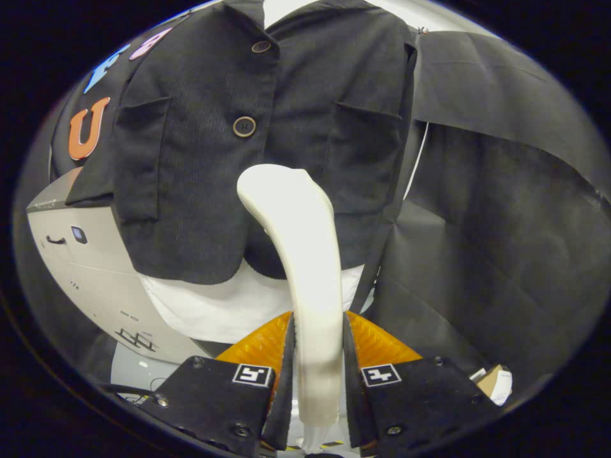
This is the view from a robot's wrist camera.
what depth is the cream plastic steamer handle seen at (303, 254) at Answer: approximately 12.7 cm
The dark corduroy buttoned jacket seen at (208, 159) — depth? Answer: approximately 17.2 cm
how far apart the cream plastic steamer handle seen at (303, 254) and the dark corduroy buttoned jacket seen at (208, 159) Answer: approximately 13.8 cm
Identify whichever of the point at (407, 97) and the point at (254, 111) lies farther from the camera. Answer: the point at (407, 97)
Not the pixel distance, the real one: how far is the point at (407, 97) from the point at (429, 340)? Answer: approximately 76.4 cm
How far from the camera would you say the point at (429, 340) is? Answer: approximately 51.6 cm
